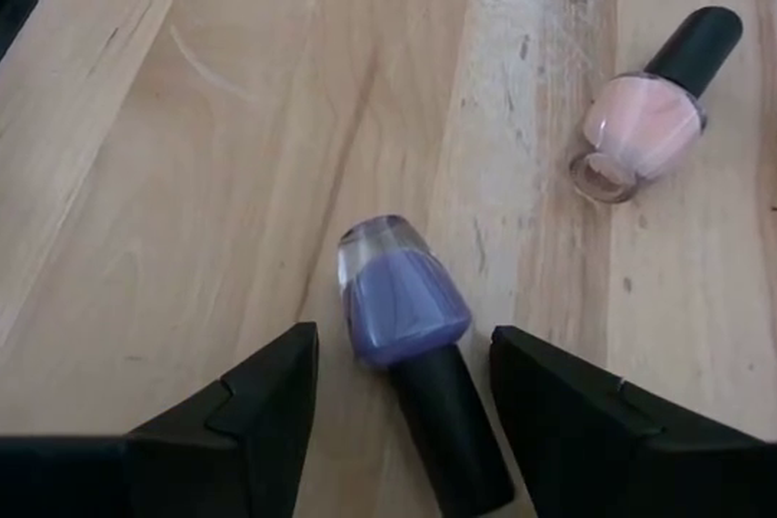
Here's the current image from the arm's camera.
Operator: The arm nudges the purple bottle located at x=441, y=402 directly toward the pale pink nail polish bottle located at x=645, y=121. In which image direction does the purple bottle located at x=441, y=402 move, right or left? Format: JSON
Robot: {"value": "right"}
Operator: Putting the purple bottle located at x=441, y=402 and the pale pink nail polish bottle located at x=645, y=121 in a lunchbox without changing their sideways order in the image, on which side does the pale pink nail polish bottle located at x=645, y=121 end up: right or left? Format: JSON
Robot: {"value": "right"}
